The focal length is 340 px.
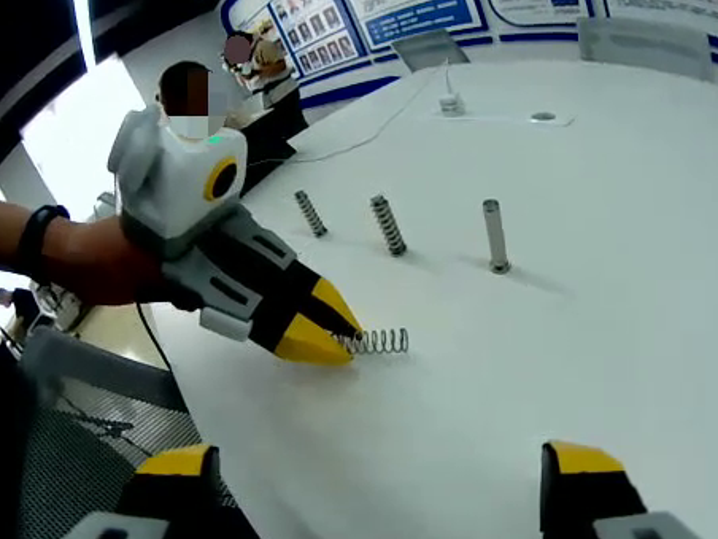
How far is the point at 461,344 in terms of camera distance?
20.6 centimetres

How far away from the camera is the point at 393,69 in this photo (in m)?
2.565

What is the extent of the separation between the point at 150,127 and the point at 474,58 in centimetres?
253.5

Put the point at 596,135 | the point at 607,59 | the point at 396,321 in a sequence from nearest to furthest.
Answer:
1. the point at 396,321
2. the point at 596,135
3. the point at 607,59

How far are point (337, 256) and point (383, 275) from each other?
0.230 feet

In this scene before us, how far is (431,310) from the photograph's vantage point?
0.779 feet

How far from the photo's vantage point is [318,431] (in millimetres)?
197

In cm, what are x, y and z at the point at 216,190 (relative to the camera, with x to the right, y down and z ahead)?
(-7.9, -4.5, 17.1)

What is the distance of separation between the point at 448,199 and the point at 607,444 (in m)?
0.278

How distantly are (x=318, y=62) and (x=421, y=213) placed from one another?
138.28 inches

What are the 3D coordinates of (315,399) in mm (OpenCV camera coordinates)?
(-31, 89, 218)

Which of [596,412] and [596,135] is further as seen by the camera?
[596,135]

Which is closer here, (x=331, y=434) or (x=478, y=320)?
(x=331, y=434)

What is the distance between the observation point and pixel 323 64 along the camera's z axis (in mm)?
3045

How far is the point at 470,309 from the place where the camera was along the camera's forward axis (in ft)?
0.734

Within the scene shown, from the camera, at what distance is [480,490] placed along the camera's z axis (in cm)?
13.3

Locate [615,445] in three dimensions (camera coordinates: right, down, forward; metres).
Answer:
(0.130, 0.088, 0.115)

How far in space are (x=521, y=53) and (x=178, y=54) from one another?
160.21 inches

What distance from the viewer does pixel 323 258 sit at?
0.349 m

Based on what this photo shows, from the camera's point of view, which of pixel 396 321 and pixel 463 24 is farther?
pixel 463 24

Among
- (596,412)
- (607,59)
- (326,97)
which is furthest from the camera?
(326,97)

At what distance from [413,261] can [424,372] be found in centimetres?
11.2

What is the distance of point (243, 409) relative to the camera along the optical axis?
0.235 metres
